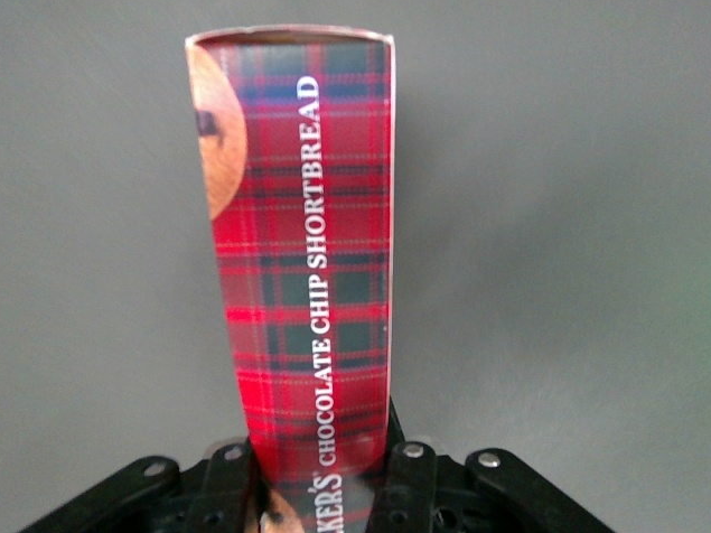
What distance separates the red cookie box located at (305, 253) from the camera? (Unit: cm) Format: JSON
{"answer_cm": 9.8}

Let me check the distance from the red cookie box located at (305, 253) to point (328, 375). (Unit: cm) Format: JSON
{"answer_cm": 3.2}

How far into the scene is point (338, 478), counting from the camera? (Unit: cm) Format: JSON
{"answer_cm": 11.8}

